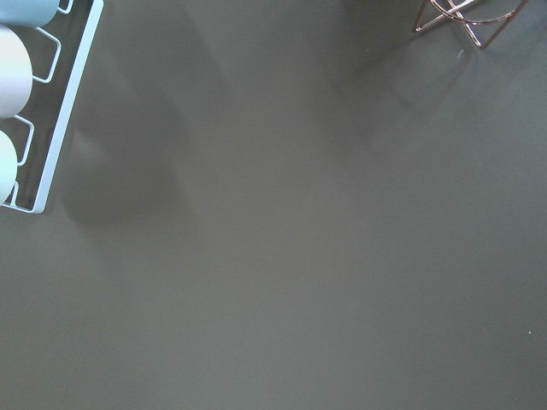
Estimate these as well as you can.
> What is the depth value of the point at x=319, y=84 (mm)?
372 mm
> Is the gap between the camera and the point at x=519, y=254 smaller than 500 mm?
Yes
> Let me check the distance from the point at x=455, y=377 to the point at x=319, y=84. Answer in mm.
287 mm
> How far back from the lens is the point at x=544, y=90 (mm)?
346 mm
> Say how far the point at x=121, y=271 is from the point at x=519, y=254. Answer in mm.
361 mm
